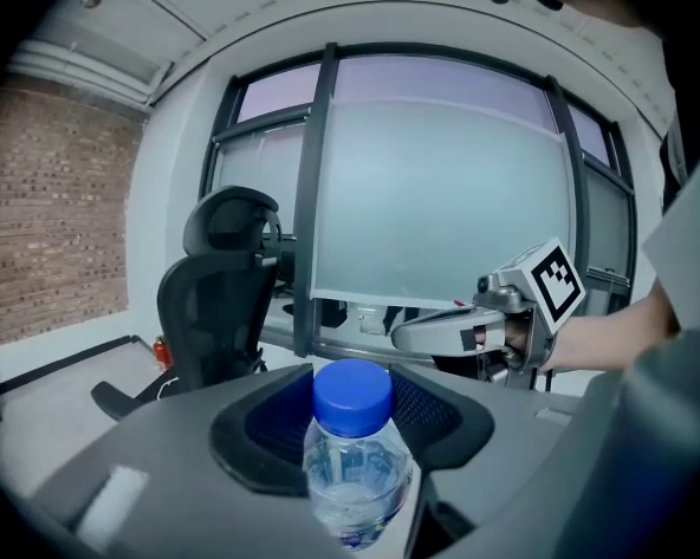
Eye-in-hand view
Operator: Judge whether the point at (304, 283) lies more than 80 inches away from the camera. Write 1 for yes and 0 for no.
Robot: 0
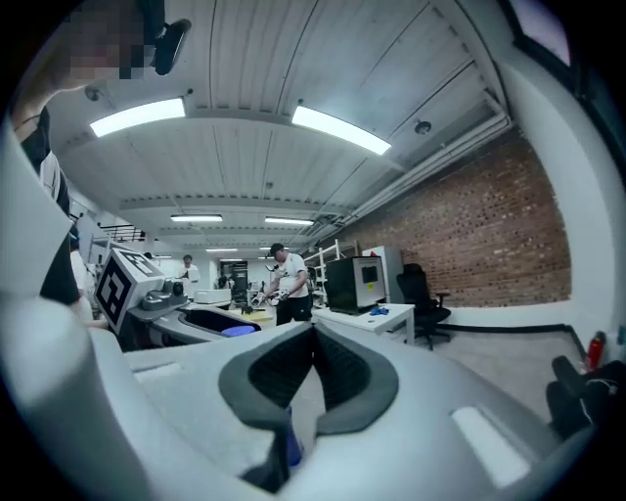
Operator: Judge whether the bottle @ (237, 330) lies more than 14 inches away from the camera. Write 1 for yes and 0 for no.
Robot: 0
